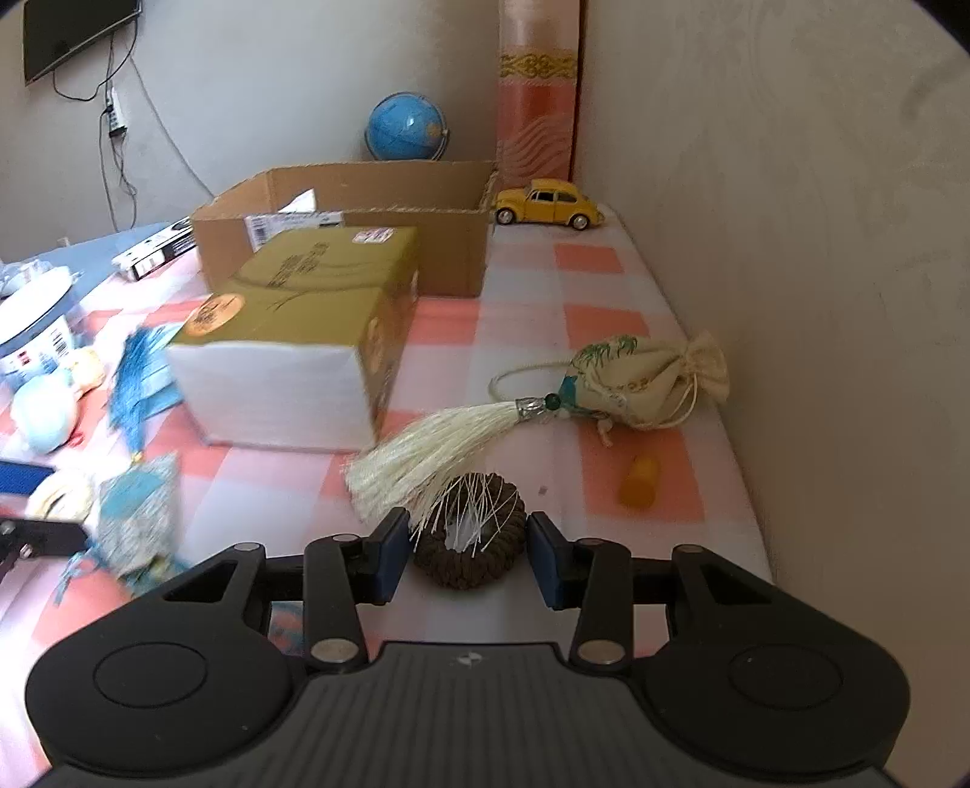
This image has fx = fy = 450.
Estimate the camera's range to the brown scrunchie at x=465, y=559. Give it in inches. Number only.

6

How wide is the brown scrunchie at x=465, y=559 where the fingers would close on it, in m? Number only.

0.03

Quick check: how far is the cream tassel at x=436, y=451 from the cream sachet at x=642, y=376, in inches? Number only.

4

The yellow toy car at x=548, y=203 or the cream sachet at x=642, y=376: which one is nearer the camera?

cream sachet

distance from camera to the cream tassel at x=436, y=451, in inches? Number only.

7

